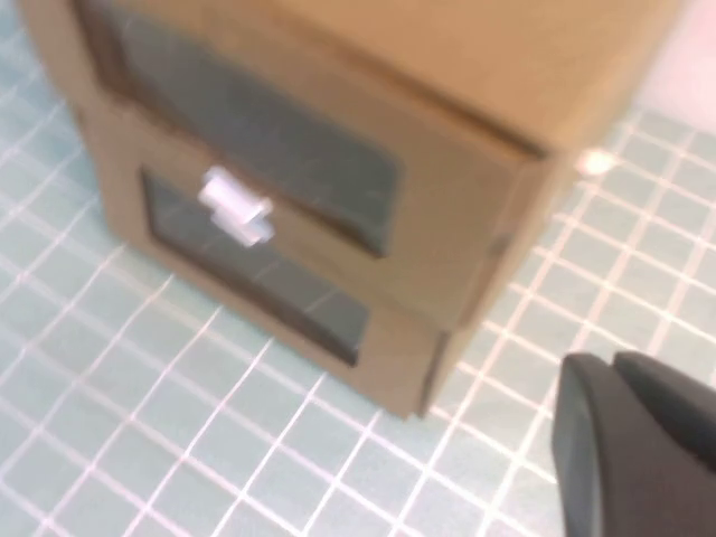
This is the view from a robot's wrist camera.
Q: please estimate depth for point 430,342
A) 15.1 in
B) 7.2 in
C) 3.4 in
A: A) 15.1 in
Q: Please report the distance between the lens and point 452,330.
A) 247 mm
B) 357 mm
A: B) 357 mm
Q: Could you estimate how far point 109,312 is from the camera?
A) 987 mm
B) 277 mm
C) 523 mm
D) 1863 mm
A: C) 523 mm
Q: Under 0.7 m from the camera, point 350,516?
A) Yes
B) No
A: A) Yes
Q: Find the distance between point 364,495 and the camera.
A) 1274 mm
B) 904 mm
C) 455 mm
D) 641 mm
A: C) 455 mm
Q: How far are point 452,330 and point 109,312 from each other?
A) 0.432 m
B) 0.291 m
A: B) 0.291 m
